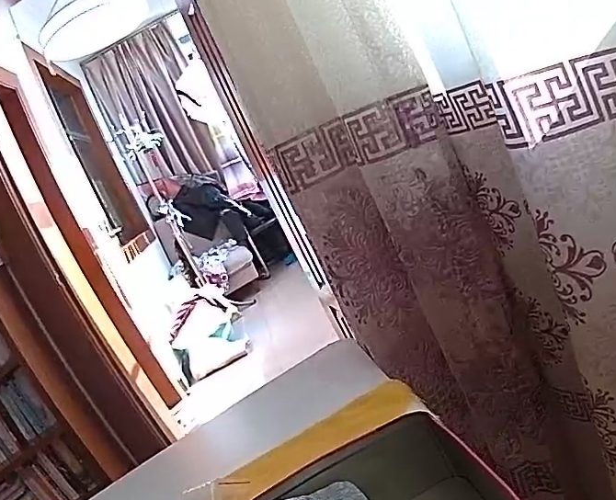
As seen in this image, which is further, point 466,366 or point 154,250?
point 154,250

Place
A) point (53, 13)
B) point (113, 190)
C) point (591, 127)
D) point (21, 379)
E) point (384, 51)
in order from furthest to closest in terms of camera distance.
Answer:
point (113, 190), point (53, 13), point (21, 379), point (384, 51), point (591, 127)

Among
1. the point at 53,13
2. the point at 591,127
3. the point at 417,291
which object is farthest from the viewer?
the point at 53,13

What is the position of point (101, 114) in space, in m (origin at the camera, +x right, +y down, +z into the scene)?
(-1.893, -1.280, 4.789)

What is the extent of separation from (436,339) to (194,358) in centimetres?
297.9

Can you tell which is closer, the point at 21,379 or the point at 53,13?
the point at 21,379

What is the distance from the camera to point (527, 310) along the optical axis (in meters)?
0.633

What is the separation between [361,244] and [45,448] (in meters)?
1.557

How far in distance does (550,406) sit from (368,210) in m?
0.315

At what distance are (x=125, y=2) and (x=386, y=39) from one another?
2.747 meters

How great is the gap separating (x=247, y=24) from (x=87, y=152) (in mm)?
4340

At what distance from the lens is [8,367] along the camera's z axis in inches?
61.88

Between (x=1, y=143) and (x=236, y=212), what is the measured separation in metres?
3.113

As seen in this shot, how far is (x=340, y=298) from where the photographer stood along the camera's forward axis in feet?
1.853

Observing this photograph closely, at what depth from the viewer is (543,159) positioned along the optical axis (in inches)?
13.97

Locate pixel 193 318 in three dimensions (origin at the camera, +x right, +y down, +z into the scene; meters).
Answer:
(-0.718, 0.396, 3.463)

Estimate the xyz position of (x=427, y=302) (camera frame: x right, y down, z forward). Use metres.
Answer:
(0.112, 0.049, 0.521)

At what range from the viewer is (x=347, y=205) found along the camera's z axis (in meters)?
0.530

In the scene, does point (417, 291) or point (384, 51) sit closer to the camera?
point (384, 51)

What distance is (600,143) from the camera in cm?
34.8

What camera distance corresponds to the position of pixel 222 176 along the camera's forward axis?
475.1 cm

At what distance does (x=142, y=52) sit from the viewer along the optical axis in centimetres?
498.6

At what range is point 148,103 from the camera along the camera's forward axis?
15.896 ft
